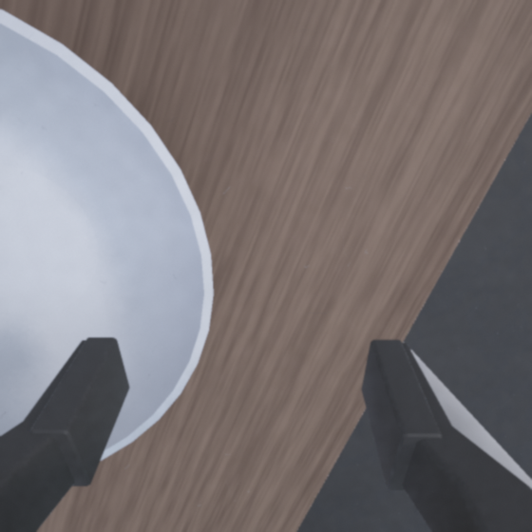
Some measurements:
What's the z-distance of the spot at pixel (244, 99) from the camera? Answer in a sentence. That's 15.3 cm.
Along the tool's pointing axis, how far past the tip is the spot at pixel (339, 366)? Answer in a sentence. I'd say 6.8 cm.
hand lined up w/ the spot at pixel (60, 181) to within 5 cm? (Y/N) N
How far ahead of the fingertips, in the direction they point, is the spot at pixel (60, 181)? Tell me briefly. Close to 6.2 cm.
lateral offset of the spot at pixel (339, 366) from the gripper fingers? Answer in a sentence. I'd say 4.6 cm to the right.
